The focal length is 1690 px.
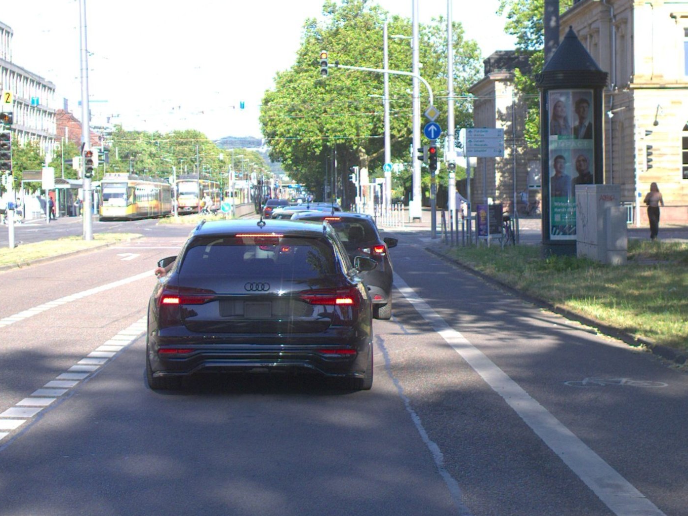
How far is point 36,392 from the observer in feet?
46.0

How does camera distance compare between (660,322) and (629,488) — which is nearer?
(629,488)

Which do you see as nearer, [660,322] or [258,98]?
[660,322]

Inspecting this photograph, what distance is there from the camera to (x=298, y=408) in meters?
13.0

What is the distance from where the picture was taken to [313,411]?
12912 millimetres

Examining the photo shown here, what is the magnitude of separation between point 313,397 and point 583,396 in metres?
2.21

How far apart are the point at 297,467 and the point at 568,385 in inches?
205

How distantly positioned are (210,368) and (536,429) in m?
2.89

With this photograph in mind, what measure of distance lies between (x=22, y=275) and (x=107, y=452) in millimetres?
23647

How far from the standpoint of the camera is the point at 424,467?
33.5 ft

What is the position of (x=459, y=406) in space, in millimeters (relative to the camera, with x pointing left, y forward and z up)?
(-906, 13297, -1154)

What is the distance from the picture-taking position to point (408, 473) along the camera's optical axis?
32.9ft

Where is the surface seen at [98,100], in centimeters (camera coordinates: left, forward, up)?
(848, 5830, 538)

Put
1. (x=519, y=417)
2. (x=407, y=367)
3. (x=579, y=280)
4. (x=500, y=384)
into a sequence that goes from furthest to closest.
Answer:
(x=579, y=280), (x=407, y=367), (x=500, y=384), (x=519, y=417)

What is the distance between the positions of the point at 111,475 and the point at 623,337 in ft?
37.3

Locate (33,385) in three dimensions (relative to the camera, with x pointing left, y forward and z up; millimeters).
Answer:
(2670, 14557, -1089)

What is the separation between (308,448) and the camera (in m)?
10.8

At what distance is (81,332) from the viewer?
2020cm

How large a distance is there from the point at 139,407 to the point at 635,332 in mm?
8192

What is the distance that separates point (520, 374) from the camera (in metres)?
15.7

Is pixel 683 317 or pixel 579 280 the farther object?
pixel 579 280

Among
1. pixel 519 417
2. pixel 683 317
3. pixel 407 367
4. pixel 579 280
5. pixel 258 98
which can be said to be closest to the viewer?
pixel 519 417

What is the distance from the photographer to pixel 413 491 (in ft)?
30.4
